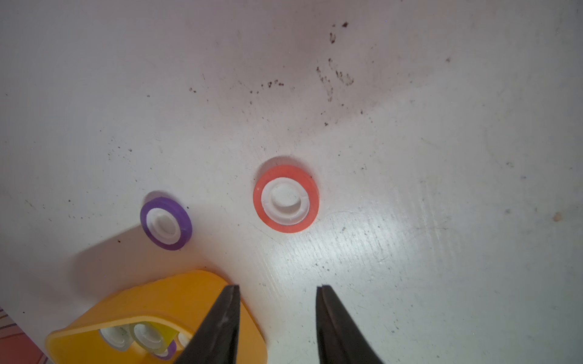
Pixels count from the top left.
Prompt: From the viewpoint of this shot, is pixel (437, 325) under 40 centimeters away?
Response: Yes.

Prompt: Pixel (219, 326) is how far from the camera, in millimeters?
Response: 74 millimeters.

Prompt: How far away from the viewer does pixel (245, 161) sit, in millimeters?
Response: 171 millimeters.

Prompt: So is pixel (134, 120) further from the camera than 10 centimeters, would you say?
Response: Yes.

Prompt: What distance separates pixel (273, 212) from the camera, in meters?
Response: 0.179 meters.

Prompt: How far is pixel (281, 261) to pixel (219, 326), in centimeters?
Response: 12.4 centimeters.

